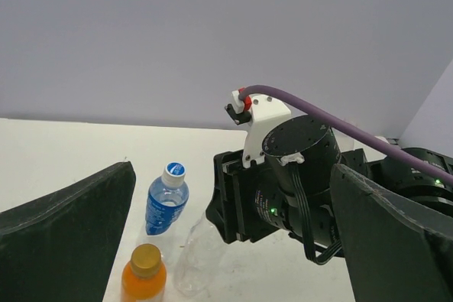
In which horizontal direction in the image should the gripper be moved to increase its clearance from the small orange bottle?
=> Right.
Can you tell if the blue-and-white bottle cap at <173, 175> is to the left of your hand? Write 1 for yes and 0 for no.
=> 1
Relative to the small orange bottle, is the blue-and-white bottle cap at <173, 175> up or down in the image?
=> Up.
